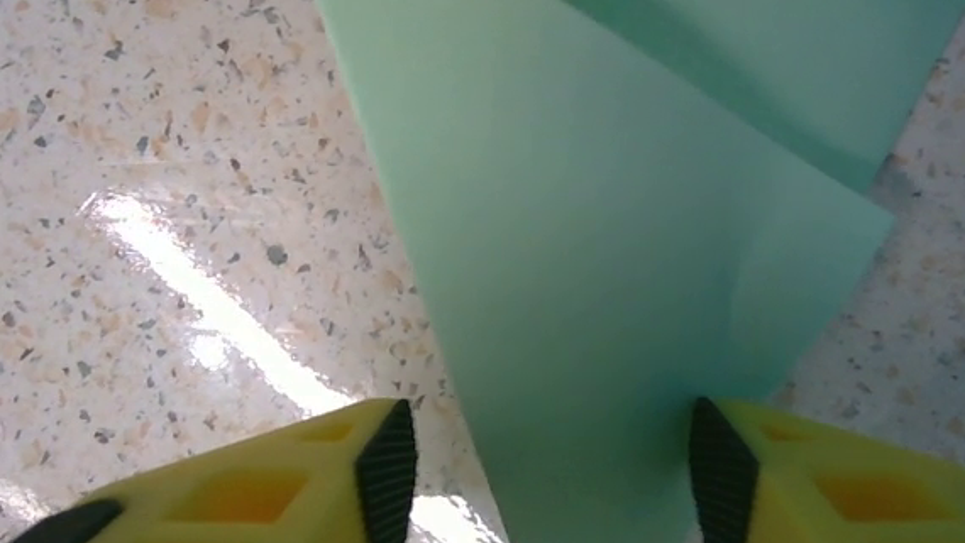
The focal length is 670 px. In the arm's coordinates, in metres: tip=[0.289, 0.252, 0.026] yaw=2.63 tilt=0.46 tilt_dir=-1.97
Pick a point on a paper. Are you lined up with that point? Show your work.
Paper: at (627, 256)
Going straight down, the gripper lands at: (558, 402)
Offset right in the picture ≈ 0.011 m
Offset up in the picture ≈ 0.023 m
Picture right, in the arm's axes = (cos(yaw), sin(yaw)) = (cos(2.63), sin(2.63)) = (-0.872, 0.490)
Picture up, in the arm's axes = (-sin(yaw), cos(yaw)) = (-0.490, -0.872)
Move = offset right × picture right + offset up × picture up = 0.011 × (-0.872, 0.490) + 0.023 × (-0.490, -0.872) = (-0.021, -0.015) m
Goal = tip + move = (0.289, 0.252) + (-0.021, -0.015) = (0.268, 0.237) m
Distance to move = √((-0.021)² + (-0.015)²) = 0.026 m
Lined up (within 0.02 m)? 0.026 ≥ 0.02, so no
